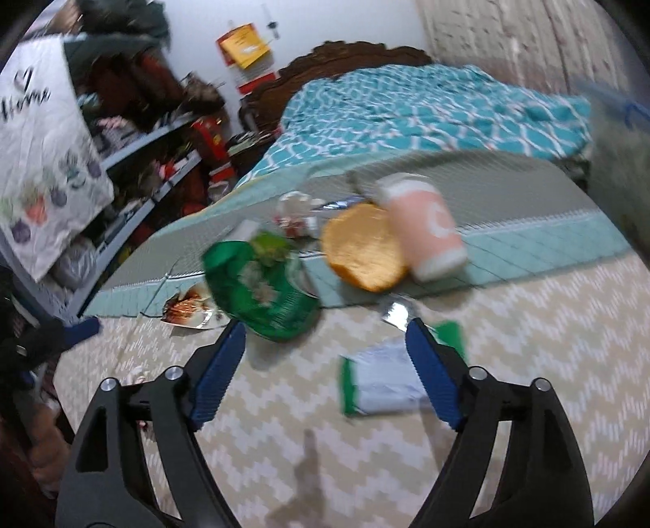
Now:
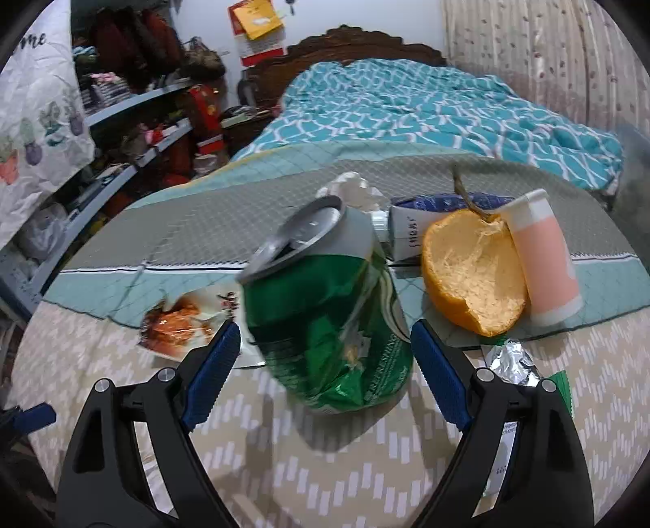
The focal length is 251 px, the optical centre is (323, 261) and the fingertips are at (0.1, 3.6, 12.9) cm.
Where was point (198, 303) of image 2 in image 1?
[200, 292]
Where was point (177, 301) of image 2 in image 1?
[187, 292]
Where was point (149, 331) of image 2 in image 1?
[168, 311]
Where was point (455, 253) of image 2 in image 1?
[361, 236]
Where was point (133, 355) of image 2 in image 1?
[158, 332]
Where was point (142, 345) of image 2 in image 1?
[163, 321]
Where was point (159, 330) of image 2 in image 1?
[174, 309]
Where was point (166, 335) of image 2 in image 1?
[179, 312]
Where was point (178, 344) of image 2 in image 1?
[186, 316]
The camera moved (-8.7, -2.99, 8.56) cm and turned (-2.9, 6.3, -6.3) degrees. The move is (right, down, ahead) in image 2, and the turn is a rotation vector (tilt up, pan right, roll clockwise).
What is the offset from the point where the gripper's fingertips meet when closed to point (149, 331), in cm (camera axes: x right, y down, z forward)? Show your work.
Same point in image 1: (168, 311)
Lens distortion: too large to triangulate
Depth by eye ≈ 15.9 cm
Right of the camera ≈ -13.8 cm
Down from the camera ≈ 5.6 cm
Offset = (right, down, depth) − fingertips = (-13.8, 5.6, 15.9) − (0.1, 3.6, 12.9) = (-13.9, 2.0, 3.0) cm
Between the fingers? no
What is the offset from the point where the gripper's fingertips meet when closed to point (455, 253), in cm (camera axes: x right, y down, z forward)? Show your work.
Same point in image 1: (361, 236)
Lens distortion: too large to triangulate
Depth by eye ≈ 15.1 cm
Right of the camera ≈ 8.8 cm
Down from the camera ≈ -0.5 cm
Offset = (right, down, depth) − fingertips = (8.8, -0.5, 15.1) − (0.1, 3.6, 12.9) = (8.7, -4.1, 2.2) cm
Between the fingers? no
